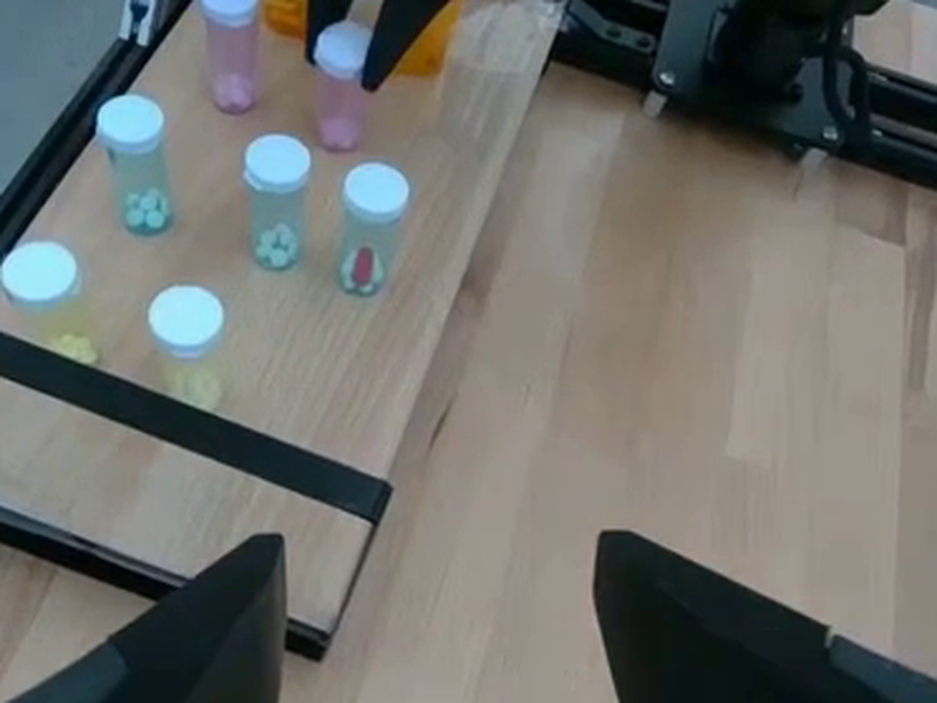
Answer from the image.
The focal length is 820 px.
Operator: To push the white cap seen at <132, 114> out of the shot without it ever being centred, should the camera turn right or left? Return JSON.
Robot: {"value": "right"}
Operator: Without any mirroring error, which side of the gripper does the pink bottle seen at <232, 59> show up on in the camera image, left or right? Return JSON.
Robot: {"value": "left"}
Operator: If I add a logo on one half, which half makes it overlap the white cap seen at <132, 114>, right or left? Return JSON.
Robot: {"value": "left"}
